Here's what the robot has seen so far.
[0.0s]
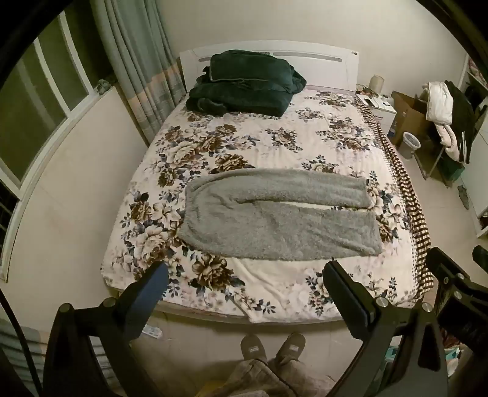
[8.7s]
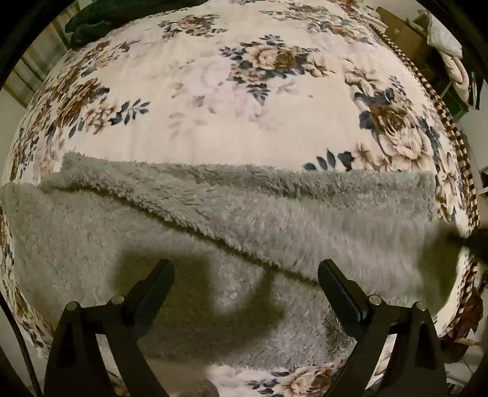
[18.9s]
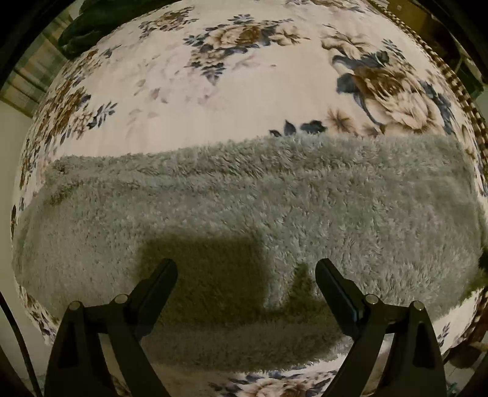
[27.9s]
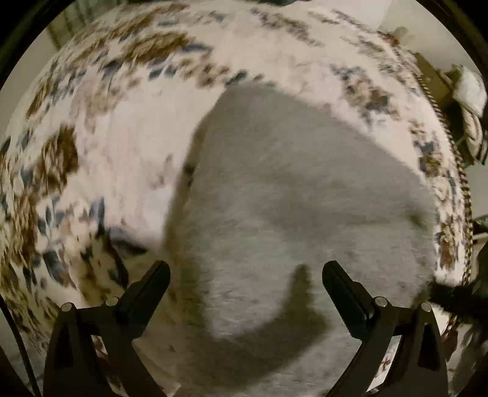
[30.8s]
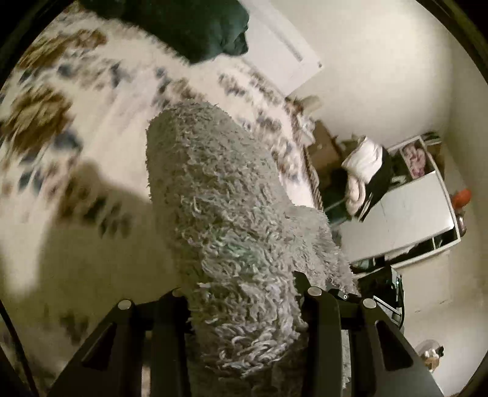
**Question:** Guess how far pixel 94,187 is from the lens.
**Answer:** roughly 0.219 m

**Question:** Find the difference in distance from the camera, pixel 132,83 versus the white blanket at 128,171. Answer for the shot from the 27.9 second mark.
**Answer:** roughly 0.029 m

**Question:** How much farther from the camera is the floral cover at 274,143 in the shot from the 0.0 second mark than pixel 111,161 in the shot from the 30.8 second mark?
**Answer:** 0.799 m

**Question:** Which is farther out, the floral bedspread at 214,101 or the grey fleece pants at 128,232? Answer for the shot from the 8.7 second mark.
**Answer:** the floral bedspread

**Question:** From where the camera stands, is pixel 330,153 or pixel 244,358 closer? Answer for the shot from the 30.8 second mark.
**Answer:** pixel 244,358

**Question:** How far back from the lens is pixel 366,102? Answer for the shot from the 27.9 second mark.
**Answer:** roughly 0.282 m

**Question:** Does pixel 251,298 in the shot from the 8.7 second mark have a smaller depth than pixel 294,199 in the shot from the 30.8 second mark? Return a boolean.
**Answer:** true

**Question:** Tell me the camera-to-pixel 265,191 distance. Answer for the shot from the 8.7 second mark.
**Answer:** roughly 0.195 m

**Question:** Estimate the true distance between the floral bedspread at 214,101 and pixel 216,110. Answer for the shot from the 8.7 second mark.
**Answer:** roughly 0.021 m

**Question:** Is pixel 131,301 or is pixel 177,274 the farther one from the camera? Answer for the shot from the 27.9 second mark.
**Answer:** pixel 177,274

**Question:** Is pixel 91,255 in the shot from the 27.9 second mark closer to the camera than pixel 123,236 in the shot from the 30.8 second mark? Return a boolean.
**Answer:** true

